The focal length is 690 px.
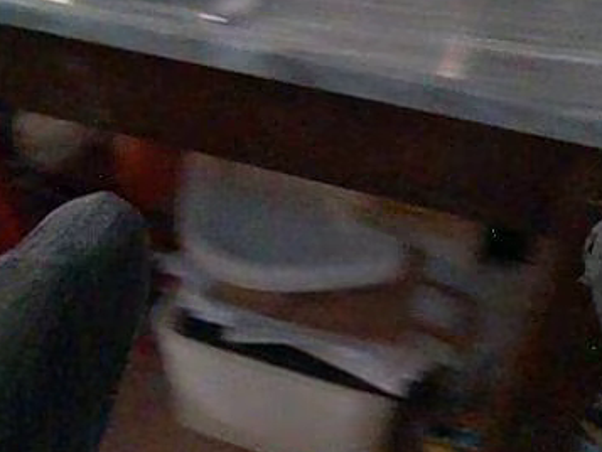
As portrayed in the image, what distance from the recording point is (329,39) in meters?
0.383

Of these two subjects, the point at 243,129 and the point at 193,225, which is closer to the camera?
the point at 243,129

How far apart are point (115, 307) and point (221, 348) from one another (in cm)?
80.4

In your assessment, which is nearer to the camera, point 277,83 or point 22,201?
point 277,83

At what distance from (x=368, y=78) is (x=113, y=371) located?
293mm

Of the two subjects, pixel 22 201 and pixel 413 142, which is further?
pixel 22 201

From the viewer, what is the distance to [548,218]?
38.3 cm

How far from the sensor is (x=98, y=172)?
40.22 inches

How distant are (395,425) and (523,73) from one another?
0.654 meters

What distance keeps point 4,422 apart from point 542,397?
1.503ft

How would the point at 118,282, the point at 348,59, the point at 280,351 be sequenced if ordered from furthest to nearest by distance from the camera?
1. the point at 280,351
2. the point at 348,59
3. the point at 118,282

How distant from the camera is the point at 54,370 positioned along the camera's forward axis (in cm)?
7.1

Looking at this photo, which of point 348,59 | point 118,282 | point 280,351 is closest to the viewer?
point 118,282

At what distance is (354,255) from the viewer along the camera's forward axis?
0.873 metres

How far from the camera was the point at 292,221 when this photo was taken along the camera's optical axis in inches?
35.87

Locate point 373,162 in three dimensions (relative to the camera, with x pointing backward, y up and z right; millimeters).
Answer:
(-399, 37, 42)

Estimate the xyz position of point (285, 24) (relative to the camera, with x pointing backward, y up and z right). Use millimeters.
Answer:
(-400, 120, -9)

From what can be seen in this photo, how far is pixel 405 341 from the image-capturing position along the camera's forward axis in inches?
33.74

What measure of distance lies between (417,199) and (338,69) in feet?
0.314

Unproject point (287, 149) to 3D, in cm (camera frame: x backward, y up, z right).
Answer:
(-41.2, 4.7, -0.8)

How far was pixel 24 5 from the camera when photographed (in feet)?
1.322

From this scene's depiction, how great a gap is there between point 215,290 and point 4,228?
31.1 cm

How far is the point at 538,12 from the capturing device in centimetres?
44.8
